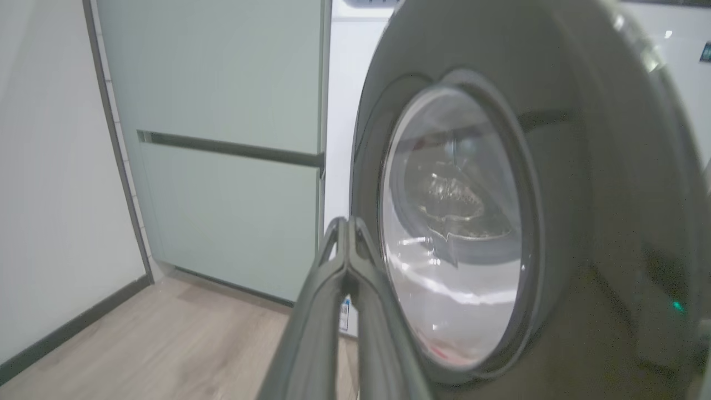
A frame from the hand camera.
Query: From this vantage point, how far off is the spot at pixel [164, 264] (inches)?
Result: Approximately 36.2 inches.
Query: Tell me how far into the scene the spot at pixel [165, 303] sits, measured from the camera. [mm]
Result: Approximately 835 millimetres.
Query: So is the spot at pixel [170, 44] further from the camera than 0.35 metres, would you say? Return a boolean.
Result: True
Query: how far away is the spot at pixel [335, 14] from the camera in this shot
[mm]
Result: Depth: 457 millimetres.
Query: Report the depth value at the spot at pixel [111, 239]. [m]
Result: That's 0.759 metres.
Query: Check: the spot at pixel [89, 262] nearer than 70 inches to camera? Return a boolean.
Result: True
